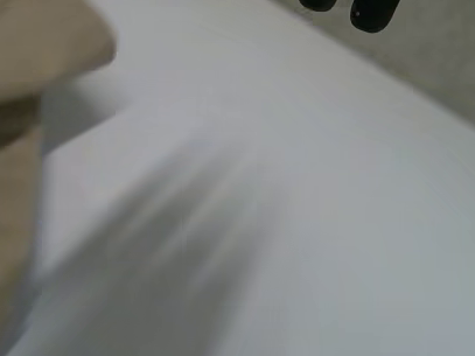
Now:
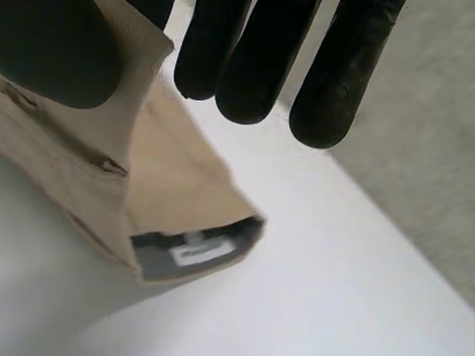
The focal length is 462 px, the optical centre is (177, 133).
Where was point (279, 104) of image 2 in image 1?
[275, 5]
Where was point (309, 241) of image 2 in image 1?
[342, 122]
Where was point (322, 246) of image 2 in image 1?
[356, 125]
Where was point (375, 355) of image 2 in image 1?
[432, 208]
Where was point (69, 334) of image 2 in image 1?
[148, 253]
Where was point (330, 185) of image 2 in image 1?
[346, 68]
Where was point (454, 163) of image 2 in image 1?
[464, 12]
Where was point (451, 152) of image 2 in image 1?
[458, 1]
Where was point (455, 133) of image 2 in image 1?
out of view
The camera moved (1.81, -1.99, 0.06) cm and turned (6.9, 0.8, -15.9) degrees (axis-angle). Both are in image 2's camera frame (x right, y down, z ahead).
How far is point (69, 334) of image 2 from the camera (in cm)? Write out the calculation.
In image 1: (148, 253)
Lens distortion: small
Corrected for the turn = (148, 253) rotated by (-6.9, -0.8, 15.9) degrees = (99, 300)
Parallax in y = 300 - 334 = -34 px
Pixels from centre = 300 - 133 = 167 px
Depth = (focal length * move down - pixels from centre * move ahead) / parallax = (462 * (-1.99) - 167 * 0.06) / (-34) = (-919.38 - 10.02) / (-34) = -929.4 / (-34) = 27.3 cm
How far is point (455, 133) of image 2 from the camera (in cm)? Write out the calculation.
In image 1: out of view, so can't triangulate
Estimated depth: about 62.3 cm
